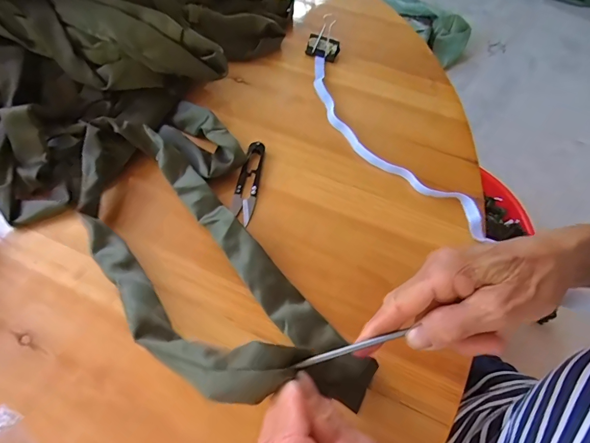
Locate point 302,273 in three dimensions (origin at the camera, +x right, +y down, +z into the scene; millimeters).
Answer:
(7, 47, 348)

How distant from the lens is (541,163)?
1.578 meters

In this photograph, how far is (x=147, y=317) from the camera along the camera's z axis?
0.910 feet

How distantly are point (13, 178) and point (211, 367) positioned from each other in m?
0.298

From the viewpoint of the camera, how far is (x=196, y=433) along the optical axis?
278mm

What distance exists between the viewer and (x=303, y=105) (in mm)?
471

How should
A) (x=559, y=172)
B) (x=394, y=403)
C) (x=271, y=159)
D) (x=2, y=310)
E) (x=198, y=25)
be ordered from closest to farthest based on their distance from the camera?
(x=394, y=403) < (x=2, y=310) < (x=271, y=159) < (x=198, y=25) < (x=559, y=172)

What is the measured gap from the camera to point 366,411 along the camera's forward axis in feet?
0.940

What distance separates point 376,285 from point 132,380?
0.214 m

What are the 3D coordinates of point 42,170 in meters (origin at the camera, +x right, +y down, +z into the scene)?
(-0.246, -0.050, 0.374)

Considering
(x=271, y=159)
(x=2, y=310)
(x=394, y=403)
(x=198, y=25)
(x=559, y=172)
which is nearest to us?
(x=394, y=403)

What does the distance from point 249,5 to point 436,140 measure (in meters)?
0.327

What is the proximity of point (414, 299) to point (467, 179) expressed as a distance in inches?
9.30

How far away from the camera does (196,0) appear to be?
1.644ft

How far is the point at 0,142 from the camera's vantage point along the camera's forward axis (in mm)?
370

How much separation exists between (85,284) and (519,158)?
1.754m

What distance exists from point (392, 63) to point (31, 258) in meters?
0.473

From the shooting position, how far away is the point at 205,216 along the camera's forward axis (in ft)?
1.190

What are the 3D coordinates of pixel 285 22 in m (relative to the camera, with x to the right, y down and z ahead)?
(-0.013, -0.285, 0.547)

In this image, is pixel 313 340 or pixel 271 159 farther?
pixel 271 159

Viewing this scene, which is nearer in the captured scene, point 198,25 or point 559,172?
point 198,25

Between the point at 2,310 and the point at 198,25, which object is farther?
the point at 198,25

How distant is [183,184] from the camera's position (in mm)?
377
